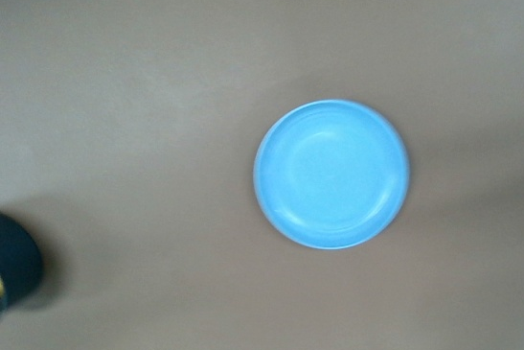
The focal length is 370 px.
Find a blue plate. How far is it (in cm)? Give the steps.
Pixel: (330, 170)
Opposite edges: (254, 174), (408, 174)
Size in the image = 408 - 254 = 154 px
True size ≈ 20.6 cm
Distance = focal length × true size / size in the image = 370 × 20.6 / 154 = 49.5 cm
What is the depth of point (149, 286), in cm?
58.7
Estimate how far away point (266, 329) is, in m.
0.60
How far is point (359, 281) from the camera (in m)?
0.56
